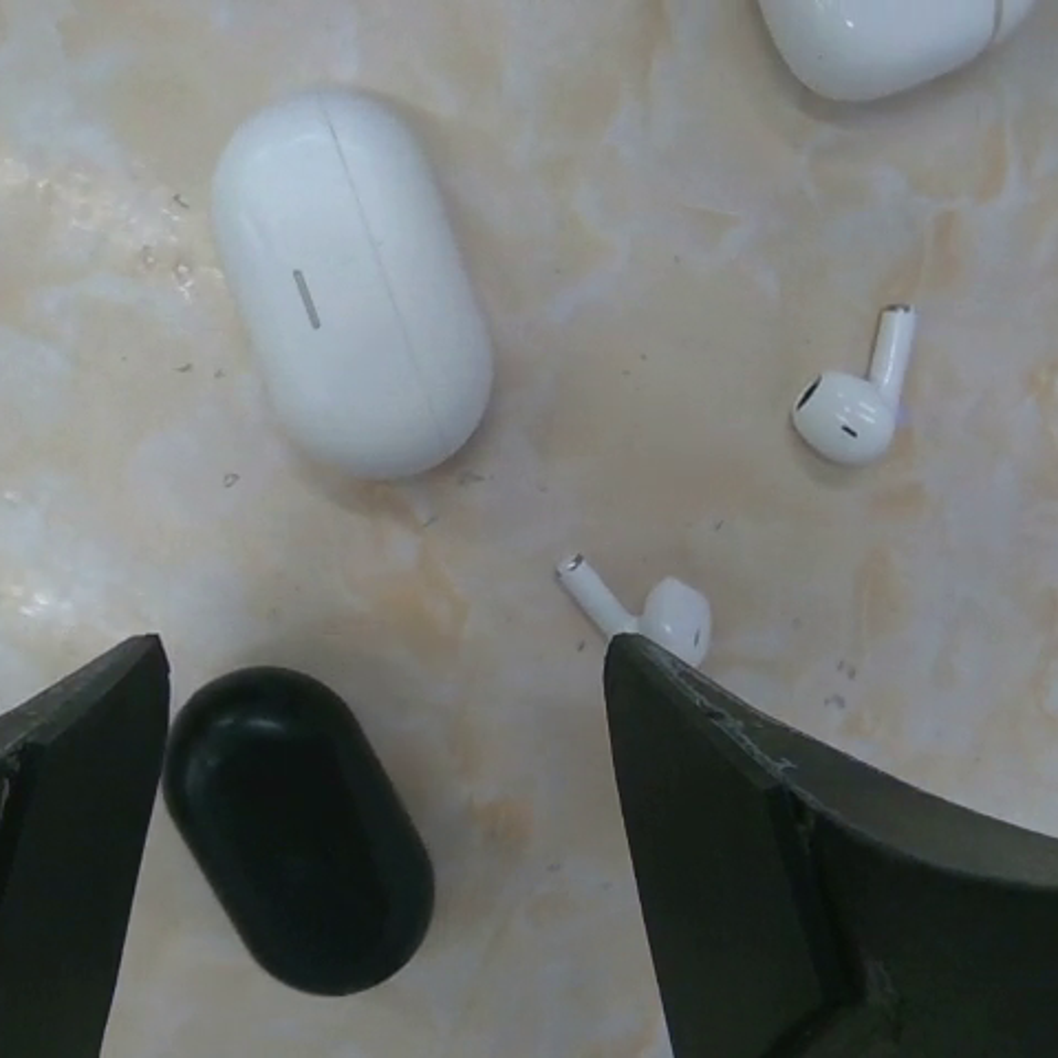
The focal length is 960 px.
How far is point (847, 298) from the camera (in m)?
0.181
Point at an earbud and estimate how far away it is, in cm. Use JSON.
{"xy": [847, 406], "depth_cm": 17.4}
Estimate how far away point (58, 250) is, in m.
0.178
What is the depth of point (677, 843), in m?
0.111
